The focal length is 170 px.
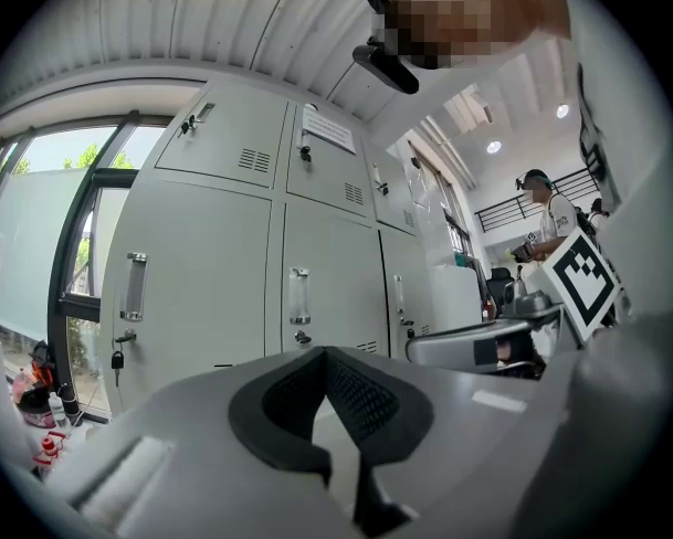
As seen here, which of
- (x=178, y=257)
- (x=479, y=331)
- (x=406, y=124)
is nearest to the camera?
(x=479, y=331)

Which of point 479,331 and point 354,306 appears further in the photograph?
point 354,306

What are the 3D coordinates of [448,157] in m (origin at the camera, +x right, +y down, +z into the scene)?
(3.472, -3.430, 4.038)

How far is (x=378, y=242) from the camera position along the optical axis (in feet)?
1.59

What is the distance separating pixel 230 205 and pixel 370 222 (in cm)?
37.4

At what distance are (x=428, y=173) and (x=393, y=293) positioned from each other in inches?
217.11

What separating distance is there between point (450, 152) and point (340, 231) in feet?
19.57

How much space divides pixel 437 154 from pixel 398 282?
18.613ft

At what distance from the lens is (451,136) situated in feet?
11.13

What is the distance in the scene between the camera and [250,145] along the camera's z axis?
0.32m

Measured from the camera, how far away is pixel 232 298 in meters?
0.25

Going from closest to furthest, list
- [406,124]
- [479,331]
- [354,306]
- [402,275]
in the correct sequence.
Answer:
1. [479,331]
2. [354,306]
3. [402,275]
4. [406,124]

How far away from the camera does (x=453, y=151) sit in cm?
381.9

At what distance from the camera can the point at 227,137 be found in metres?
0.28

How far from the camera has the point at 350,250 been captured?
1.368 ft

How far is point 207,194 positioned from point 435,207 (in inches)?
45.79

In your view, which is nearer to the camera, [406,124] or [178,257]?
[178,257]

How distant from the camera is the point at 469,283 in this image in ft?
2.48

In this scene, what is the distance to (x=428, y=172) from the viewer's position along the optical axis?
14.244 feet

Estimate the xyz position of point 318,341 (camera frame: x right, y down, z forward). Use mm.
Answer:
(-35, 145, 317)

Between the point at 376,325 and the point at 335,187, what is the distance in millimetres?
390

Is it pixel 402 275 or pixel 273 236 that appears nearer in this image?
pixel 273 236

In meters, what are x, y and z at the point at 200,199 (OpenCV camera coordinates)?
(-0.250, -0.131, 0.240)
